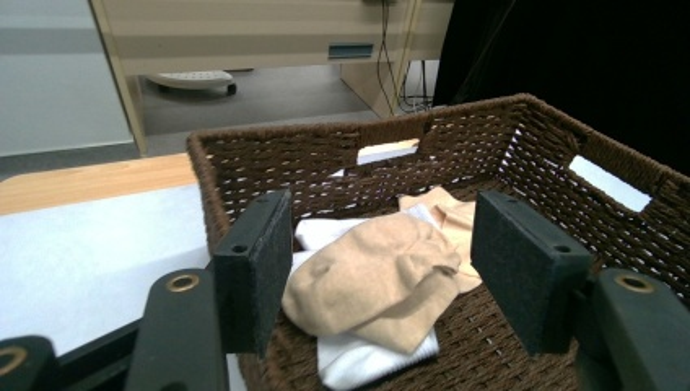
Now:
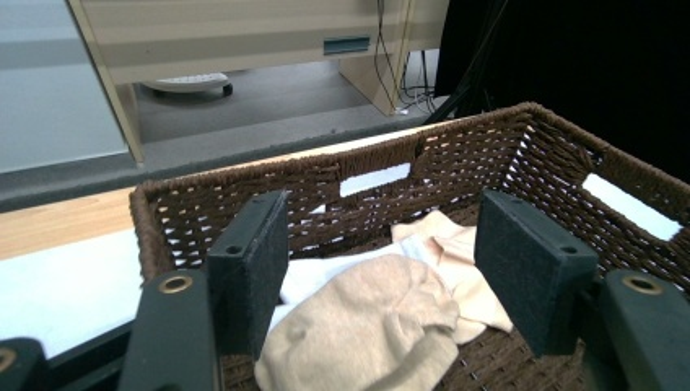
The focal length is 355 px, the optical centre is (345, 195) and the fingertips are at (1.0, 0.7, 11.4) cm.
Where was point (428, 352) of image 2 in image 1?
[434, 290]
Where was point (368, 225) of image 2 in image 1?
[379, 195]
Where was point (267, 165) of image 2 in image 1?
[299, 125]
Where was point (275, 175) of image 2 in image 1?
[305, 136]
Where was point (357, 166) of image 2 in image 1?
[374, 136]
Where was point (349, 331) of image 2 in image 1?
[366, 268]
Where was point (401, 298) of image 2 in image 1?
[411, 245]
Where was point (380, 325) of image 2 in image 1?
[393, 264]
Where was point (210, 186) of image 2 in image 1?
[251, 140]
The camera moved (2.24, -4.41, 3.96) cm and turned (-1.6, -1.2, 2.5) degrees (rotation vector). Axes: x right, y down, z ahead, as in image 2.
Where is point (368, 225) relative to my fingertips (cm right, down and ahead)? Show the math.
Match in image 1: (379, 195)
Lens distortion: small
Corrected for the turn = (379, 195) rotated by (1.6, 1.2, -2.5) degrees = (386, 183)
Parallax in y = 183 − 225 = -42 px
Pixels from centre = 183 − 195 = -12 px
Depth = (focal length × move down − pixels from centre × move ahead) ÷ parallax = (355 × (-4.41) − (-12) × 3.96) ÷ (-42) = (-1565.55 − (-47.52)) ÷ (-42) = -1518.03 ÷ (-42) = 36.1 cm
Right of the camera = (x − centre x) × depth ÷ focal length = (368 − 345) × 36.1 ÷ 355 = 2.3 cm
Down from the camera = (y − centre y) × depth ÷ focal length = (225 − 195) × 36.1 ÷ 355 = 3.1 cm
From the fingertips = (right, down, depth) − fingertips = (2.3, 3.1, 36.1) − (1.0, 0.7, 11.4) = (1.3, 2.4, 24.7) cm
Between the fingers? no
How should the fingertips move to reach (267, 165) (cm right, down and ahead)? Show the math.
Match in image 1: (299, 125)
Lens distortion: small
Corrected for the turn = (299, 125) rotated by (1.6, 1.2, -2.5) degrees = (303, 117)
Parallax in y = 117 − 165 = -48 px
Pixels from centre = 117 − 195 = -78 px
Depth = (focal length × move down − pixels from centre × move ahead) ÷ parallax = (355 × (-4.41) − (-78) × 3.96) ÷ (-48) = (-1565.55 − (-308.88)) ÷ (-48) = -1256.67 ÷ (-48) = 26.2 cm
Right of the camera = (x − centre x) × depth ÷ focal length = (267 − 345) × 26.2 ÷ 355 = -5.8 cm
Down from the camera = (y − centre y) × depth ÷ focal length = (165 − 195) × 26.2 ÷ 355 = -2.2 cm
From the fingertips = (right, down, depth) − fingertips = (-5.8, -2.2, 26.2) − (1.0, 0.7, 11.4) = (-6.8, -2.9, 14.8) cm
Between the fingers? no
